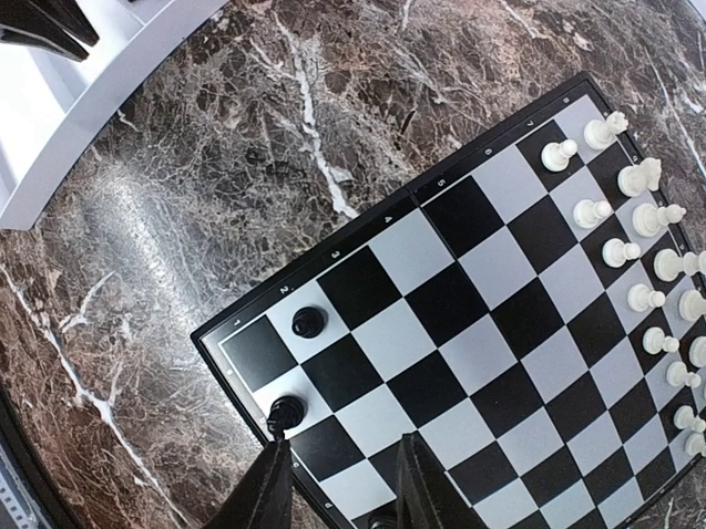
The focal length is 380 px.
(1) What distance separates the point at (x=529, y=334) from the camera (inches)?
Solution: Estimated at 7.1 in.
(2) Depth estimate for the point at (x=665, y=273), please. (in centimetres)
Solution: Estimated at 16.9 cm.
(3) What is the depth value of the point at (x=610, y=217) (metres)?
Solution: 0.179 m or so.
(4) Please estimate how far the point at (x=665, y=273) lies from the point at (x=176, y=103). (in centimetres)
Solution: My estimate is 32.0 cm.
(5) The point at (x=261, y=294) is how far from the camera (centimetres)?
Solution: 19.2 cm, roughly.
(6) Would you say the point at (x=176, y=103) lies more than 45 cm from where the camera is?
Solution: Nope
